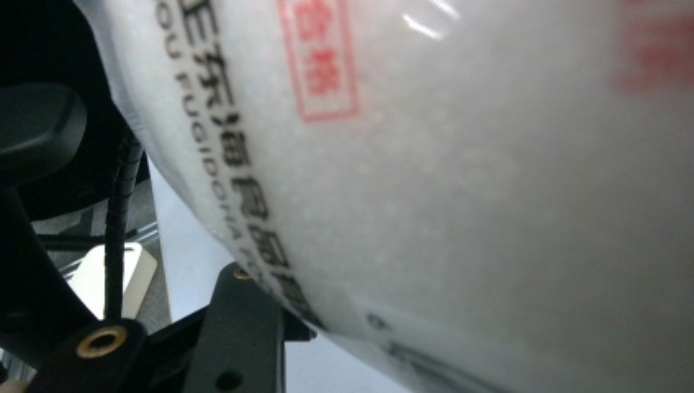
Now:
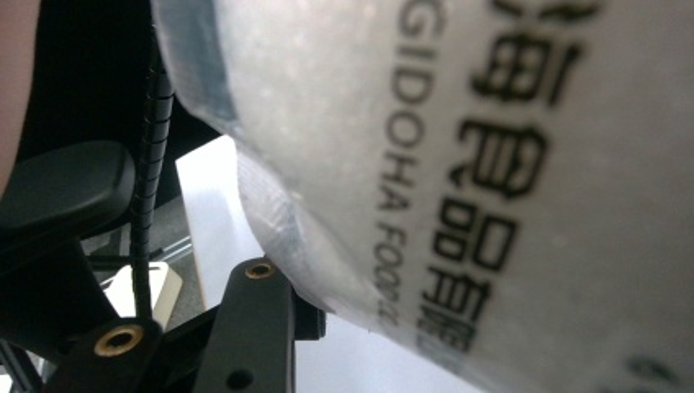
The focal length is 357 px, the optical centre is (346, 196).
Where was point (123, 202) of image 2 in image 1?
[67, 152]
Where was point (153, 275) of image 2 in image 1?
[126, 258]
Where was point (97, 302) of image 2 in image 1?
[44, 272]
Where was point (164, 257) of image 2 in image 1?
[138, 239]
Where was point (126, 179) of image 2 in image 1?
[73, 127]
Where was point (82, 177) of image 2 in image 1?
[16, 119]
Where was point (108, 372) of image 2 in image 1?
on the gripper
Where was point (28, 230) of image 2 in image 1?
out of view
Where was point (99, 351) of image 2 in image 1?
on the gripper
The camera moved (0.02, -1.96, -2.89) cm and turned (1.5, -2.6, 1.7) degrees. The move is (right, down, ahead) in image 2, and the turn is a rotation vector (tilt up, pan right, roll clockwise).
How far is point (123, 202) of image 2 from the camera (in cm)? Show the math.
Same point in image 1: (67, 152)
Lens distortion: small
Without the rotation = (67, 152) rotated by (-1.5, 2.6, -1.7) degrees = (92, 171)
Disparity in x = 92 - 123 = -31 px
Pixels from centre = 92 - 346 = -254 px
Depth = (focal length * move right - pixels from centre * move ahead) / disparity = (357 * 0.02 - (-254) * (-2.89)) / (-31) = (7.14 - 734.06) / (-31) = -726.92 / (-31) = 23.4 cm
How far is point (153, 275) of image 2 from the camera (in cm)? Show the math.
Same point in image 1: (126, 258)
Lens distortion: small
Without the rotation = (126, 258) rotated by (-1.5, 2.6, -1.7) degrees = (149, 272)
Disparity in x = 149 - 153 = -4 px, too small to triangulate
Depth by eye ~ 110.9 cm
